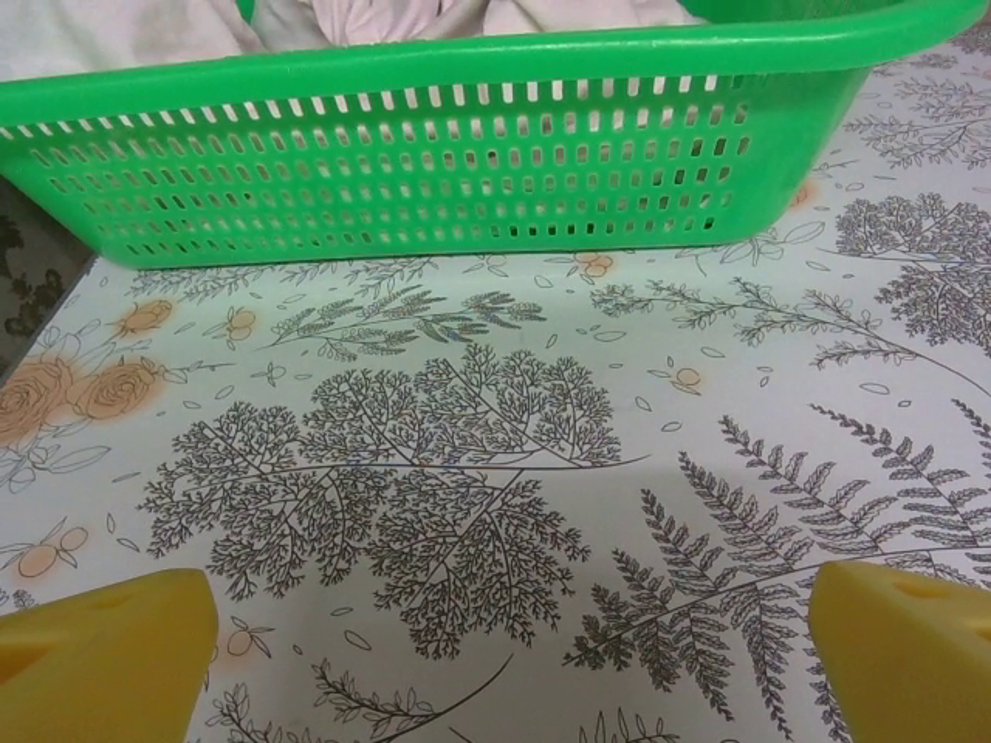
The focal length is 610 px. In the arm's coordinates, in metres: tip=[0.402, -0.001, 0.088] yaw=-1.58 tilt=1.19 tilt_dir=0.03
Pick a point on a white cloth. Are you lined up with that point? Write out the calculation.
White cloth: pixel (50, 37)
Going straight down, the gripper lands at: (538, 706)
Offset right in the image ≈ -0.168 m
Offset up in the image ≈ 0.206 m
Image right, in the arm's axes = (cos(yaw), sin(yaw)) = (cos(-1.58), sin(-1.58)) = (-0.009, -1.000)
Image up, in the arm's axes = (-sin(yaw), cos(yaw)) = (1.000, -0.009)
Move = offset right · image right + offset up · image up = -0.168 · (-0.009, -1.000) + 0.206 · (1.000, -0.009) = (0.208, 0.166) m
Target = tip + move = (0.402, -0.001) + (0.208, 0.166) = (0.610, 0.165) m
Length of the move = √(0.208² + 0.166²) = 0.266 m
Lined up (within 0.02 m)? 0.266 ≥ 0.02, so no
